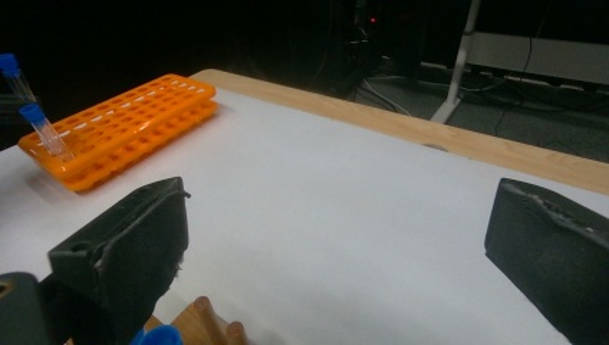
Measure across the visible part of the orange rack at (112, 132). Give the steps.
Real span ≈ 23.5 cm
Opposite edges: (44, 168), (214, 93)
Span in pixels = √((214 − 44)² + (168 − 93)²) = 186 px
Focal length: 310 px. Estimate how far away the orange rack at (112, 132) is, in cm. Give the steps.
Depth = focal length × real span ÷ span in pixels = 310 × 23.5 ÷ 186 = 39.2 cm
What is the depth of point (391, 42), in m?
1.94
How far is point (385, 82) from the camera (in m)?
1.99
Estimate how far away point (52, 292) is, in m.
0.06
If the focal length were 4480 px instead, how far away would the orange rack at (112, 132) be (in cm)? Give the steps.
Depth = focal length × real span ÷ span in pixels = 4480 × 23.5 ÷ 186 = 566.0 cm
